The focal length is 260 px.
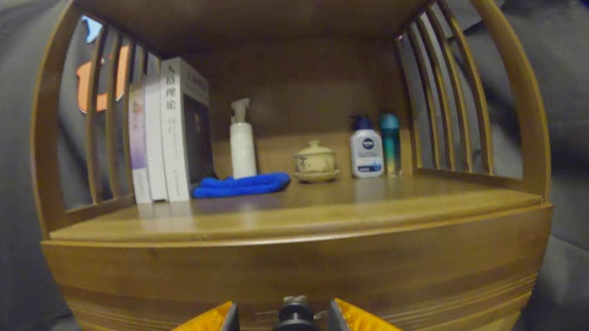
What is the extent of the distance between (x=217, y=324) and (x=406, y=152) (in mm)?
525

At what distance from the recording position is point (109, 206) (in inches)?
12.12

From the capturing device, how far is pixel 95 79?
28.1 cm

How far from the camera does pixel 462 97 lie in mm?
321

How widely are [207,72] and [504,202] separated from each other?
1.927ft

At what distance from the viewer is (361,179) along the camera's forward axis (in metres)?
0.477

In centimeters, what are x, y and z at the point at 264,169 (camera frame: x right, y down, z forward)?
(-6.1, 0.8, 54.1)

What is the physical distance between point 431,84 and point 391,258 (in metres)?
0.388

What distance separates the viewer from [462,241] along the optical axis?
169 mm

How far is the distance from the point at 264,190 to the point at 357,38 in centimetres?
44.8

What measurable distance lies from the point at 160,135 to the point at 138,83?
124 millimetres

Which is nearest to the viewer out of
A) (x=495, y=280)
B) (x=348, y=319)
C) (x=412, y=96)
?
(x=348, y=319)

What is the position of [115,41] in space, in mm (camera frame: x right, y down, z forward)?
(-303, -268, 324)

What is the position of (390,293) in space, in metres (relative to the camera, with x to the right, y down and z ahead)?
(0.076, 0.110, 0.170)

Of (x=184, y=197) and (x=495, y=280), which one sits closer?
(x=495, y=280)

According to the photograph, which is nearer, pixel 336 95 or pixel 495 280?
pixel 495 280

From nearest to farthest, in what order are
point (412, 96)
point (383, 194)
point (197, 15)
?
point (383, 194)
point (197, 15)
point (412, 96)

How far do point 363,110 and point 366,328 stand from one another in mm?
501

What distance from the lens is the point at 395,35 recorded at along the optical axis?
49.4cm

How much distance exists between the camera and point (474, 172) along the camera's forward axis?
0.320 m

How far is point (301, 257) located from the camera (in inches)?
6.74

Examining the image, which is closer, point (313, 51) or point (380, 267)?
point (380, 267)

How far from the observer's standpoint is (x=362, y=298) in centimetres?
17.0
